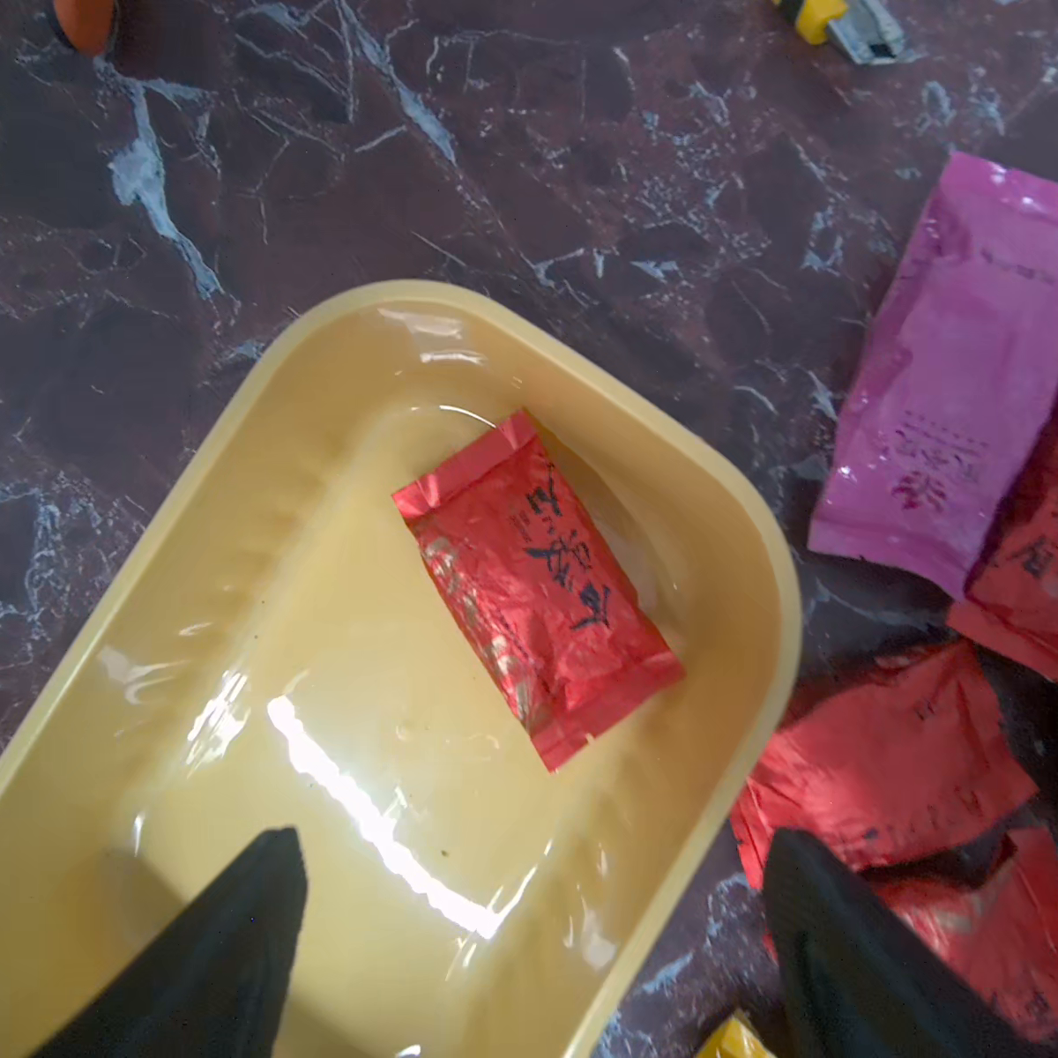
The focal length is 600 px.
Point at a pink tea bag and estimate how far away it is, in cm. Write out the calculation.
Pixel: (955, 366)
Edge pixels: (890, 565), (1032, 176)
Apparent size = √((1032 - 890)² + (565 - 176)²) = 414 px
Real size ≈ 13.3 cm
Depth = focal length × real size / apparent size = 600 × 13.3 / 414 = 19.3 cm
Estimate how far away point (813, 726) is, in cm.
19.8
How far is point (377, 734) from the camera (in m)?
0.21
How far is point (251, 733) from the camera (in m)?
0.21
